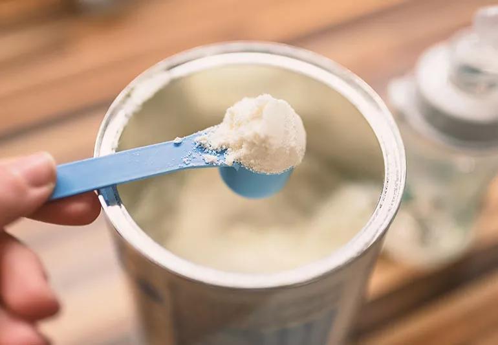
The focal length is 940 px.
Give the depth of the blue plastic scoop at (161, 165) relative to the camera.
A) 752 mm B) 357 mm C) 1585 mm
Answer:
B
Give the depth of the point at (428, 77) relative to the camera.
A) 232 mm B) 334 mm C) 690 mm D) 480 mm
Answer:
D
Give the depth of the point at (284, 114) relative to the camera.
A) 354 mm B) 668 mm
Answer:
A
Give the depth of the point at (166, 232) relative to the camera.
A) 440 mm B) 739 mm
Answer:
A
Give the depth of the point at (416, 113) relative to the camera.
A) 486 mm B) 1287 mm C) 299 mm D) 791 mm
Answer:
A
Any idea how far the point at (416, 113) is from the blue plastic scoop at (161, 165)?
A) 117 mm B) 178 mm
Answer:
B
